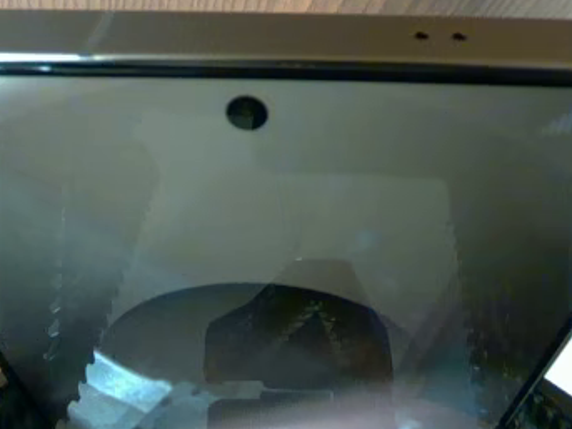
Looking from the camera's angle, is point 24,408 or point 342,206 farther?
point 24,408

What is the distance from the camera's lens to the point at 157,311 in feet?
0.243

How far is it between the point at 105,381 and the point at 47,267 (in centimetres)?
2.6

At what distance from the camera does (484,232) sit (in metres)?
0.064

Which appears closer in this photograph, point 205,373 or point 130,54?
point 130,54

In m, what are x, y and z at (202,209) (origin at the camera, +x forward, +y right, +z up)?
(0.062, -0.010, 0.001)

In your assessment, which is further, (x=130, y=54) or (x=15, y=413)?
(x=15, y=413)

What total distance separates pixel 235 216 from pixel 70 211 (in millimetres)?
19

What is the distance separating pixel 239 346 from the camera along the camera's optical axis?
0.258 ft

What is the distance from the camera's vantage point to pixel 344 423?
0.093 m

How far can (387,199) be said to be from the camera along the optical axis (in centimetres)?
6.0

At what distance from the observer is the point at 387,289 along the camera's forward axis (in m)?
0.071

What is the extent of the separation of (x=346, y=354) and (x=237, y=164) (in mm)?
37

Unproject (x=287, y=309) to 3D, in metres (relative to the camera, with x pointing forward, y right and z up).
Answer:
(0.073, 0.000, -0.013)

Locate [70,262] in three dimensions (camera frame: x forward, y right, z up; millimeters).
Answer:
(68, -27, -6)

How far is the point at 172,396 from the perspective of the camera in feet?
0.289

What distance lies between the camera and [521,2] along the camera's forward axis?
27.3 cm

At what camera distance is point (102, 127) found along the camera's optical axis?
54mm

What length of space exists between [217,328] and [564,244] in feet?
0.151

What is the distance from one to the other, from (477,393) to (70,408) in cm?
6.7
